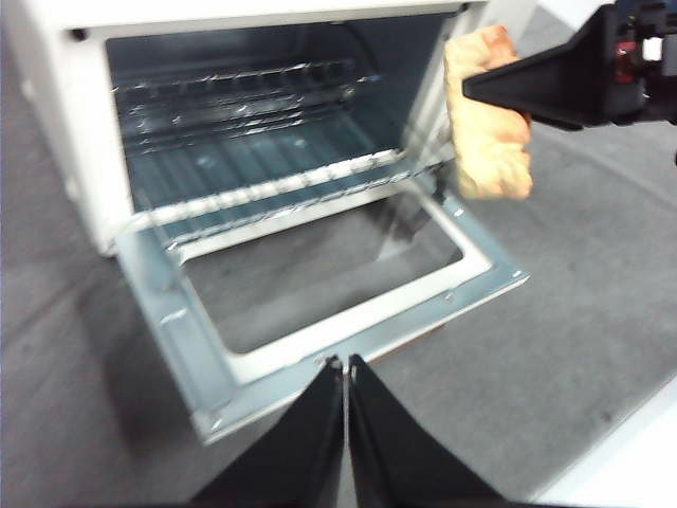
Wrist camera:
The direct distance between the surface at 464,178 and the lowered door at 170,319 works out to 20.1 centimetres.
The difference in camera distance, the surface at 402,239 minus the surface at 99,319, is 12.5 centimetres.
Along the camera's viewing axis, the lowered door at 170,319 is 30.7 centimetres out.
The camera sees the surface at 241,228 at a depth of 39.3 centimetres.
